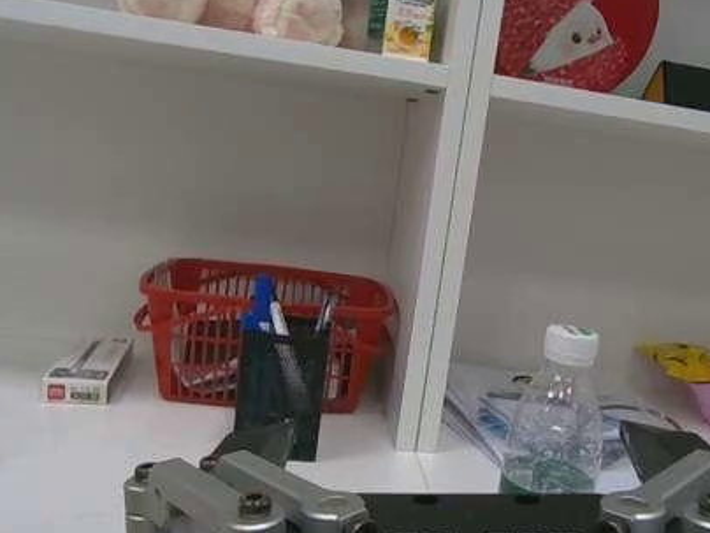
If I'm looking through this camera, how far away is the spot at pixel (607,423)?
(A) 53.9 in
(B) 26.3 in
(B)
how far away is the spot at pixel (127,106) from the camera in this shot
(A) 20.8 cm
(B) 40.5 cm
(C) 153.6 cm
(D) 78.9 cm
(D)
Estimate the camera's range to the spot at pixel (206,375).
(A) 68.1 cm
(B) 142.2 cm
(A)
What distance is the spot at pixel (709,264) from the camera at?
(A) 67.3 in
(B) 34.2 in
(B)
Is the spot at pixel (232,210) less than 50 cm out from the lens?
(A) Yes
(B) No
(B)
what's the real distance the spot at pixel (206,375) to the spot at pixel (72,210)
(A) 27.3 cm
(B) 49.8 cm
(A)
